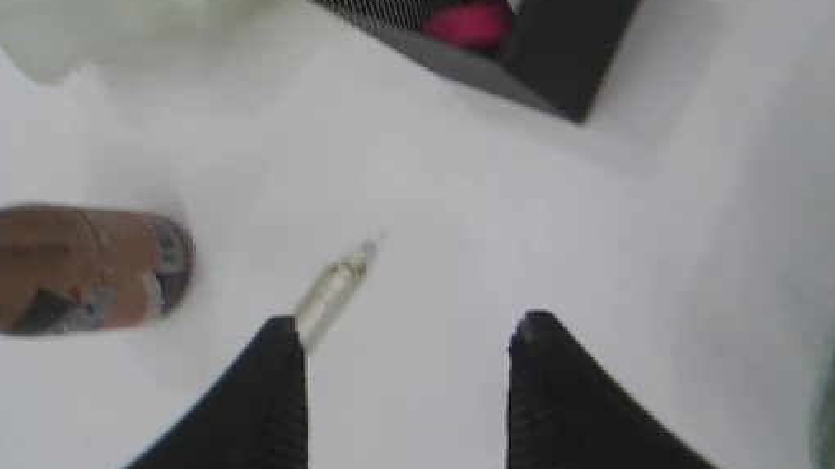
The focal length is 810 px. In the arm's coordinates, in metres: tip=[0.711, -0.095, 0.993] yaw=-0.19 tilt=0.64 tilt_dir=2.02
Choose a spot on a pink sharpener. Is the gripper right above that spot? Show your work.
Pink sharpener: at (470, 22)
Where the gripper would land: (608, 269)
Error right in the image ≈ -0.043 m
Error up in the image ≈ 0.092 m
Image right, in the arm's axes = (cos(yaw), sin(yaw)) = (cos(-0.19), sin(-0.19)) = (0.982, -0.189)
Image up, in the arm's axes = (-sin(yaw), cos(yaw)) = (0.189, 0.982)
Move = error right * image right + error up * image up = -0.043 * (0.982, -0.189) + 0.092 * (0.189, 0.982) = (-0.025, 0.098) m
New position = tip + move = (0.711, -0.095) + (-0.025, 0.098) = (0.686, 0.003) m
Length of the move = sqrt((-0.025)^2 + 0.098^2) = 0.101 m
Lined up (within 0.02 m)? 0.101 >= 0.02, so no
